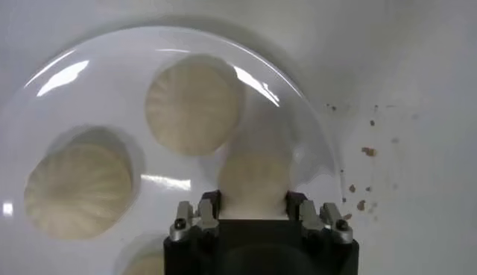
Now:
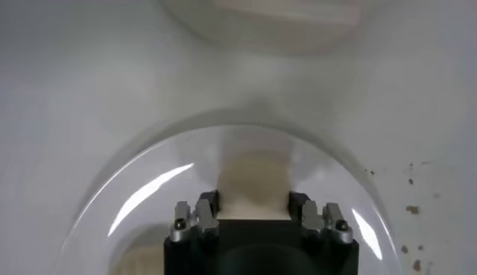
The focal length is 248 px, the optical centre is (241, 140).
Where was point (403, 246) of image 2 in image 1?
[351, 186]
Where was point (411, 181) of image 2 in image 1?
[372, 122]
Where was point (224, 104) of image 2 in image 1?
[187, 13]
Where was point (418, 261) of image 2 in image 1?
[363, 202]
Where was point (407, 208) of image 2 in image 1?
[362, 150]
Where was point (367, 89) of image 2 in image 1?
[345, 19]
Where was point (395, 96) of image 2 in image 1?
[373, 31]
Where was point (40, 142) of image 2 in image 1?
out of view
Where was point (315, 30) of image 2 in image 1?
out of view
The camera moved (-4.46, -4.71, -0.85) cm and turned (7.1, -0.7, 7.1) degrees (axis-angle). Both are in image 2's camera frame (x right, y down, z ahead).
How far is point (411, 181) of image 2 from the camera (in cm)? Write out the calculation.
Same point in image 1: (372, 122)
Lens distortion: small
Corrected for the turn = (372, 122) rotated by (-7.1, 0.7, -7.1) degrees = (374, 136)
Parallax in y = 136 - 181 = -45 px
Pixels from centre = 136 - 140 = -4 px
Depth = (focal length · move down - pixels from centre · move ahead) / parallax = (248 · (-4.71) - (-4) · (-0.85)) / (-45) = (-1168.08 - 3.4) / (-45) = -1171.48 / (-45) = 26.0 cm
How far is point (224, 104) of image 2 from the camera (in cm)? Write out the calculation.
Same point in image 1: (187, 13)
Lens distortion: small
Corrected for the turn = (187, 13) rotated by (-7.1, 0.7, -7.1) degrees = (180, 57)
Parallax in y = 57 - 104 = -47 px
Pixels from centre = 57 - 140 = -83 px
Depth = (focal length · move down - pixels from centre · move ahead) / parallax = (248 · (-4.71) - (-83) · (-0.85)) / (-47) = (-1168.08 - 70.55) / (-47) = -1238.63 / (-47) = 26.4 cm
